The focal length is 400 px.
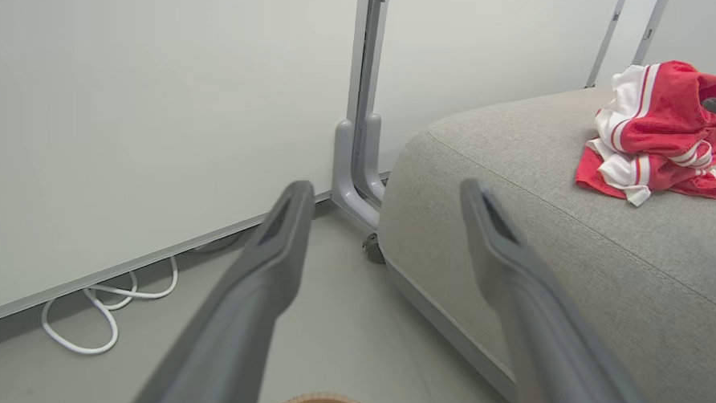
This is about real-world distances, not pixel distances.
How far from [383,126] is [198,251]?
458mm

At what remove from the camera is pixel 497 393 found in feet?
1.95

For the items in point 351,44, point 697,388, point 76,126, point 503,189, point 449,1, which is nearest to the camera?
point 697,388

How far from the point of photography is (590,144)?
1.449ft

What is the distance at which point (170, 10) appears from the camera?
507mm

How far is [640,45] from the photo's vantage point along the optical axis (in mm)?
1207

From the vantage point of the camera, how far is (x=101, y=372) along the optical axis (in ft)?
1.95

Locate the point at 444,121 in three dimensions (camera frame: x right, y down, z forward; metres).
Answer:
(0.134, -0.123, 0.585)

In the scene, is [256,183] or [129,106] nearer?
[129,106]

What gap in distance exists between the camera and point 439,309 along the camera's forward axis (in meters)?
0.57

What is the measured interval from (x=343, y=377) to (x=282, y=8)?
56.8cm

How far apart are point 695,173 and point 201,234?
0.73 metres

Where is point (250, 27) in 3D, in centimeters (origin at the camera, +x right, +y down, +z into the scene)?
(-16.0, -26.1, 58.1)

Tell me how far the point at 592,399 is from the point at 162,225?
2.302ft

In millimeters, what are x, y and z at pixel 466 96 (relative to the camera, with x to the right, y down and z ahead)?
(294, -283, 1012)

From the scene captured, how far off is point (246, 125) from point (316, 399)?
433mm

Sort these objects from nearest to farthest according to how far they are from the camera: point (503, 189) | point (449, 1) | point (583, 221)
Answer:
point (583, 221) < point (503, 189) < point (449, 1)

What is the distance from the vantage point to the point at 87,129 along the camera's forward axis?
0.52m

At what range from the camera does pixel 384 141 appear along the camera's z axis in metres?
0.91

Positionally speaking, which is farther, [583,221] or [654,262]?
[583,221]

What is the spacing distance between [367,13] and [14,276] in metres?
0.67

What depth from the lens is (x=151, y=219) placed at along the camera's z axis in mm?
646
